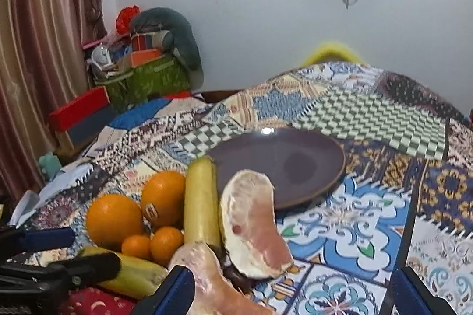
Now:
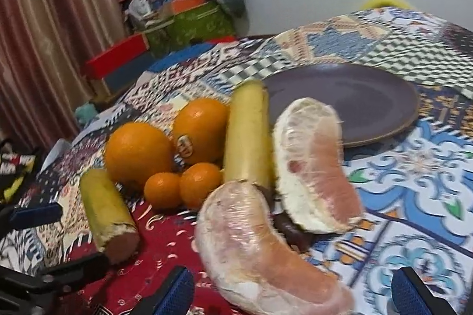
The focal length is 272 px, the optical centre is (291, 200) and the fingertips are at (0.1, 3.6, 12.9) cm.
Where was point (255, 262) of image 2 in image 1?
[212, 301]
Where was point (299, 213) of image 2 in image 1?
[242, 264]
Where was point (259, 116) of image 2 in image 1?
[209, 188]
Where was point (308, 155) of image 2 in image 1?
[248, 219]
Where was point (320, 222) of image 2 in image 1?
[259, 270]
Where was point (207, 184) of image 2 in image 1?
[172, 244]
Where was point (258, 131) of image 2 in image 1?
[209, 200]
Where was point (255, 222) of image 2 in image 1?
[211, 272]
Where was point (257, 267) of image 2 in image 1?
[214, 305]
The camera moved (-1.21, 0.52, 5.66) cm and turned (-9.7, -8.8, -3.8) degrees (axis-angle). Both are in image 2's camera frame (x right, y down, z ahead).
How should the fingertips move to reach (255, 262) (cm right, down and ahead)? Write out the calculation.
Match in image 1: (212, 301)
Lens distortion: too large to triangulate
Depth: about 13.4 cm
Right of the camera = (x - centre x) * depth / focal length = (255 - 291) * 13.4 / 272 = -1.8 cm
Down from the camera = (y - centre y) * depth / focal length = (262 - 200) * 13.4 / 272 = 3.1 cm
From the fingertips = (right, down, depth) - fingertips = (-1.8, 3.1, 13.4) - (0.1, 3.6, 12.9) = (-1.9, -0.5, 0.5) cm
Would closing now pinch that exact spot? maybe
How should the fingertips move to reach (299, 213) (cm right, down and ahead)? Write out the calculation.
Match in image 1: (242, 264)
Lens distortion: too large to triangulate
Depth: about 15.8 cm
Right of the camera = (x - centre x) * depth / focal length = (299 - 291) * 15.8 / 272 = 0.5 cm
Down from the camera = (y - centre y) * depth / focal length = (213 - 200) * 15.8 / 272 = 0.8 cm
From the fingertips = (right, down, depth) - fingertips = (0.5, 0.8, 15.8) - (0.1, 3.6, 12.9) = (0.4, -2.8, 2.9) cm
Would closing now pinch that exact spot? no
